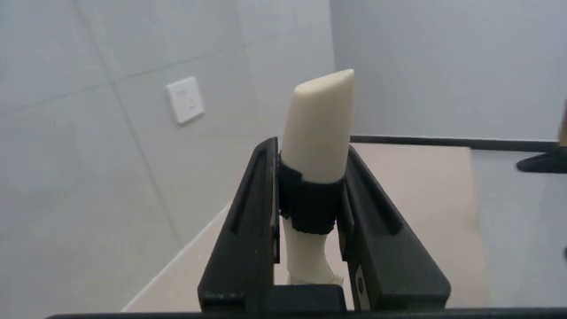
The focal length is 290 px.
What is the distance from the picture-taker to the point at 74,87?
0.455m

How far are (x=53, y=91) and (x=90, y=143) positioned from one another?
0.093m

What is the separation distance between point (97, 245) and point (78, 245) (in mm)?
34

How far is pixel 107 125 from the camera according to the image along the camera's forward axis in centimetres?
50.7

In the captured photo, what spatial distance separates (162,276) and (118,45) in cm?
47.3

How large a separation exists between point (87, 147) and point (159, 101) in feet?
0.556

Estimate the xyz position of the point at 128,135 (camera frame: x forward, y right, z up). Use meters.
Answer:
(0.542, -0.287, 0.053)

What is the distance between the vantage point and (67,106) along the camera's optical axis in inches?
17.70

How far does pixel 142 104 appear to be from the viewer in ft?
1.842

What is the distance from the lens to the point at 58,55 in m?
0.431

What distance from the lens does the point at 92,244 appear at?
0.503 m

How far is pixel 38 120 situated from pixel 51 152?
0.051m

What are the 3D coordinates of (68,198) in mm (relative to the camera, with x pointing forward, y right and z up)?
(464, -342, -57)

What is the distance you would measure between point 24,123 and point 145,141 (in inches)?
7.63

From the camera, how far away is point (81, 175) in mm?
476

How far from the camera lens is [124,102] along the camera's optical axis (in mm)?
529

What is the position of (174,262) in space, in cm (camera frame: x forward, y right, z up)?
(66.8, -24.7, -22.9)

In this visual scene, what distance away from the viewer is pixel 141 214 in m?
0.584
